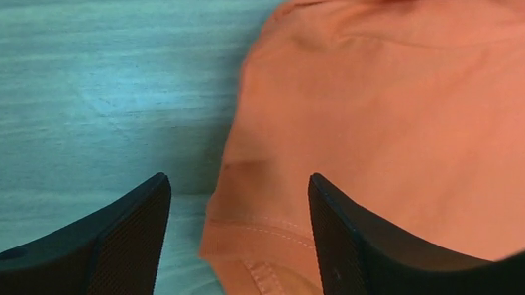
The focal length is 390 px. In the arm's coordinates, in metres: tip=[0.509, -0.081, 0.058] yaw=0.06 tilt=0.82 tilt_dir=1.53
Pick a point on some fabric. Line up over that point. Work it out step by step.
Fabric: pixel (407, 81)
Where the gripper would land: (234, 164)
Offset right in the picture ≈ 0.084 m
Offset up in the picture ≈ 0.038 m
Picture right, in the arm's axes = (cos(yaw), sin(yaw)) = (cos(0.06), sin(0.06)) = (0.998, 0.060)
Picture up, in the arm's axes = (-sin(yaw), cos(yaw)) = (-0.060, 0.998)
Move = offset right × picture right + offset up × picture up = 0.084 × (0.998, 0.060) + 0.038 × (-0.060, 0.998) = (0.082, 0.043) m
Target = tip + move = (0.509, -0.081) + (0.082, 0.043) = (0.591, -0.038) m
Distance to move = √(0.082² + 0.043²) = 0.093 m
Lined up before moving (within 0.02 m)? 0.093 ≥ 0.02, so no
